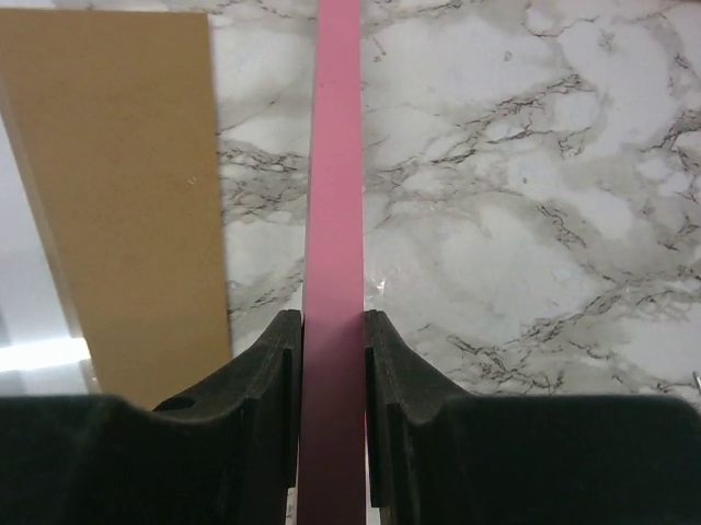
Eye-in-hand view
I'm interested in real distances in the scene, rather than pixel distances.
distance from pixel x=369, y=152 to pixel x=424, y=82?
6.0 cm
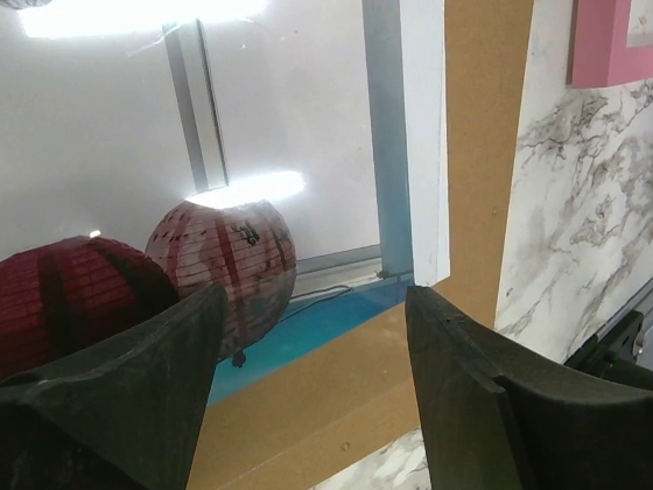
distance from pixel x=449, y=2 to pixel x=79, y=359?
18.6 cm
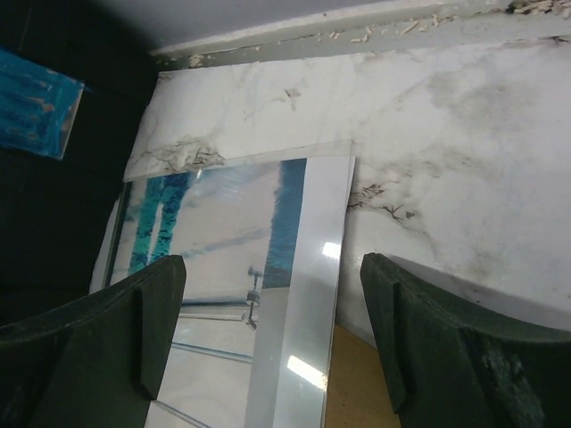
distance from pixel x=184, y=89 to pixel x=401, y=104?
21.1 cm
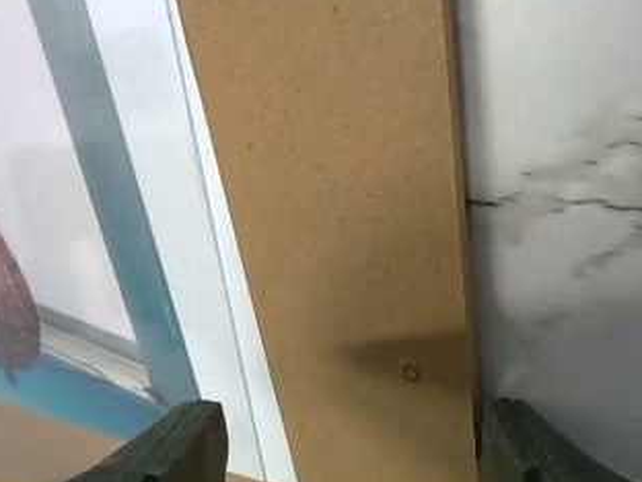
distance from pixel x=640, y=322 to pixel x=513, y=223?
2.6 cm
